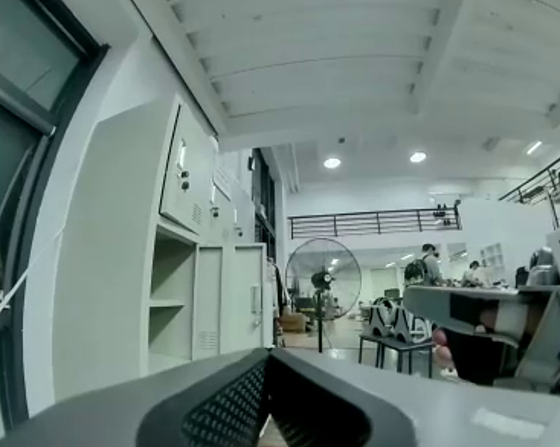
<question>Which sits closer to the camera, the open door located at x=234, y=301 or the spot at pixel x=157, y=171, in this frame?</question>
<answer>the spot at pixel x=157, y=171</answer>
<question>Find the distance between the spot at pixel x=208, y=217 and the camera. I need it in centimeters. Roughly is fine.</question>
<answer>approximately 92 centimetres</answer>
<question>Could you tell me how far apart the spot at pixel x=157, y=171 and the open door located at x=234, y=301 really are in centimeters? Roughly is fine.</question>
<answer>approximately 50 centimetres</answer>
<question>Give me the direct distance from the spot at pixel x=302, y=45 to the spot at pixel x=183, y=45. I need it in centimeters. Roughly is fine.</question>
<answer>approximately 86 centimetres</answer>
